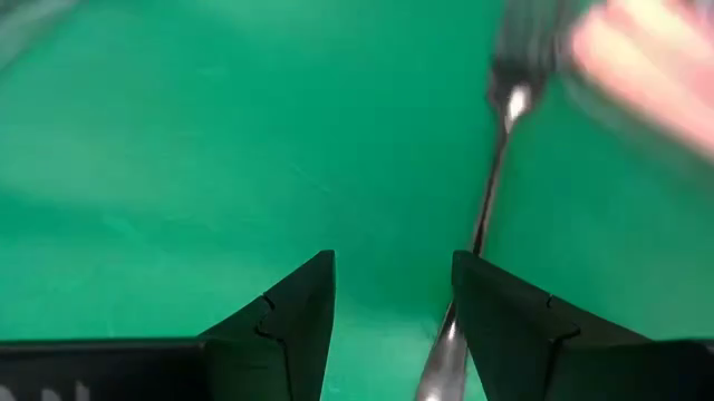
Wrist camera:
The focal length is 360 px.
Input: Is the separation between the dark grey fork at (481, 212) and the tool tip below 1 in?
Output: No
